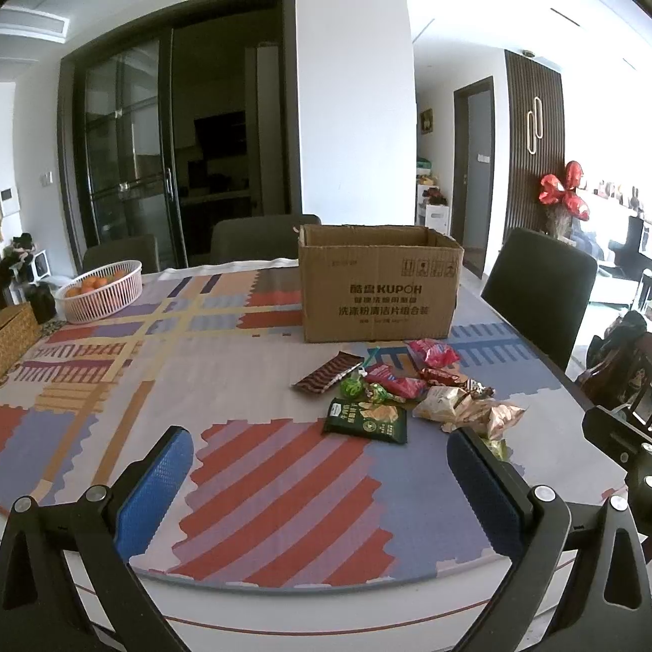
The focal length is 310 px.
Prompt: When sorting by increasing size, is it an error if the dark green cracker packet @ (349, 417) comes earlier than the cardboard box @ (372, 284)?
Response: no

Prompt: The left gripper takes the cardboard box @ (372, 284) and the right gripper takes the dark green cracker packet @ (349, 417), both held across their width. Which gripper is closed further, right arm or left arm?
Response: right arm

